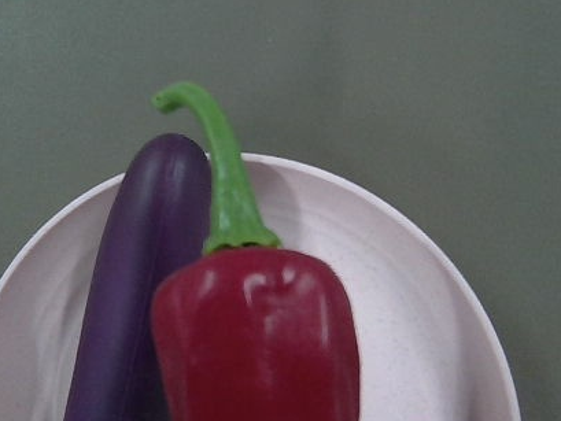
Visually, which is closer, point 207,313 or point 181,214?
point 207,313

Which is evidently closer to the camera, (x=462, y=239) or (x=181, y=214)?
(x=181, y=214)

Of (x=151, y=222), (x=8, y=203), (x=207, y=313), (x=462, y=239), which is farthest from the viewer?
(x=8, y=203)

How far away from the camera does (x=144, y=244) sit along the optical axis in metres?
0.193

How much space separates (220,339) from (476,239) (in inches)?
5.74

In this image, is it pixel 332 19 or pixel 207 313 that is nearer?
pixel 207 313

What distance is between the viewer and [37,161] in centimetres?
26.0

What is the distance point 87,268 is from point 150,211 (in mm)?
62

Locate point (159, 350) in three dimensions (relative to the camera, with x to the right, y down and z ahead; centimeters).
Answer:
(-2.5, 2.9, 12.8)

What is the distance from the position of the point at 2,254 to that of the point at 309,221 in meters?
0.131

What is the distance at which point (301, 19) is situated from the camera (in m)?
0.250

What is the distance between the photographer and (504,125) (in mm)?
238

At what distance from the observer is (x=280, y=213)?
23.7 cm

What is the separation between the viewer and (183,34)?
25.5 cm

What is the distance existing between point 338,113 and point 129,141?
0.084 meters

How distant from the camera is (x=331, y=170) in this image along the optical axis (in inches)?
9.65

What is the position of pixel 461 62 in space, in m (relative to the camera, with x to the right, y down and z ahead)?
(0.066, -0.054, 0.241)

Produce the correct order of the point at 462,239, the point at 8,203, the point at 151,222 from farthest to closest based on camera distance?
the point at 8,203 → the point at 462,239 → the point at 151,222

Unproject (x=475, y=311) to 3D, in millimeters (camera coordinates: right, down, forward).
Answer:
(64, 33, 213)

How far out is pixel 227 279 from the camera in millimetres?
119

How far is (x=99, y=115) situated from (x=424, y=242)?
138mm

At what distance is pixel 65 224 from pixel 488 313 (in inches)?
6.18

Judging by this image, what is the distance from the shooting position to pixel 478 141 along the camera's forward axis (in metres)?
0.239
